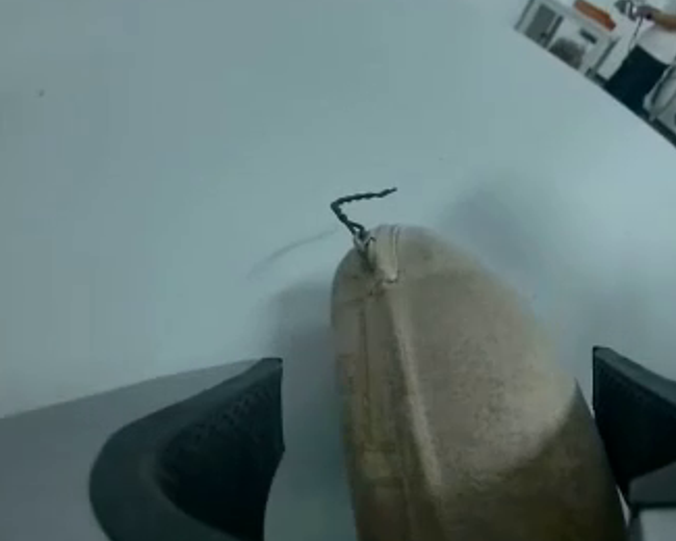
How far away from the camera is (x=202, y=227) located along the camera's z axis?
7.10 inches

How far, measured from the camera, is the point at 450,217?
0.20 m

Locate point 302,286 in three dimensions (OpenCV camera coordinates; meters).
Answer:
(-0.018, 0.008, 0.171)

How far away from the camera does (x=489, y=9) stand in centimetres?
116.1

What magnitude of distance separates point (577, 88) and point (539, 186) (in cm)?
34.0

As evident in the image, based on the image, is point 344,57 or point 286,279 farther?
point 344,57

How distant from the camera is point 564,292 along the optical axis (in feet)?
0.60

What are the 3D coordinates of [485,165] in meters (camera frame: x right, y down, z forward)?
(0.123, -0.088, 0.235)

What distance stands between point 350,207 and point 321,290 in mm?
59

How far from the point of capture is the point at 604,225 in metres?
0.22

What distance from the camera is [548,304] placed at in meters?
0.18

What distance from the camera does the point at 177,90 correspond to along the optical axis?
232mm

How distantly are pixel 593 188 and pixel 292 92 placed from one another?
312mm

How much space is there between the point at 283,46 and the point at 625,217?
15.78 inches

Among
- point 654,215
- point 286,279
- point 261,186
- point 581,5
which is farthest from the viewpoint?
point 581,5

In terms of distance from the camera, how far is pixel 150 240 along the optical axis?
0.17 metres

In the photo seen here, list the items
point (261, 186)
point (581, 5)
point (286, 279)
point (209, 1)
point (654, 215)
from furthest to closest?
point (581, 5), point (209, 1), point (654, 215), point (261, 186), point (286, 279)

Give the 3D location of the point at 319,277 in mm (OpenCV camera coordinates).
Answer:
(-10, 4, 174)

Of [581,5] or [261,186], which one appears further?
[581,5]

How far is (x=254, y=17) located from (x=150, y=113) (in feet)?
0.66

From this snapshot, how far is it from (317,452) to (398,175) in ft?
0.58

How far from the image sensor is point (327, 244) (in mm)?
184

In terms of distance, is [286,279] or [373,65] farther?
[373,65]
